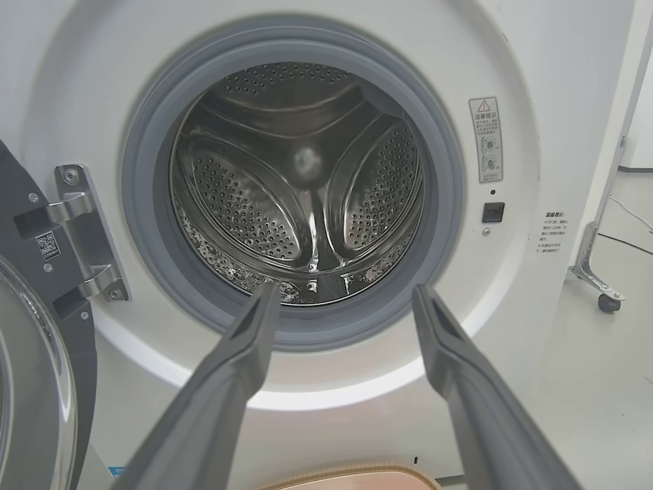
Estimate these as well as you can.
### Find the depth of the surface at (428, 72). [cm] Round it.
Approx. 27 cm

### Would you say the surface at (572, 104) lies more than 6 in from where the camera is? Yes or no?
Yes

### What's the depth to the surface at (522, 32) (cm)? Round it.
Approx. 25 cm

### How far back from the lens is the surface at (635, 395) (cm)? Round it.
Approx. 62 cm

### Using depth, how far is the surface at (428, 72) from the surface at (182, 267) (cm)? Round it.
Approx. 29 cm

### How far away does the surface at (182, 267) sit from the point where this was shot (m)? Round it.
Approx. 0.35 m

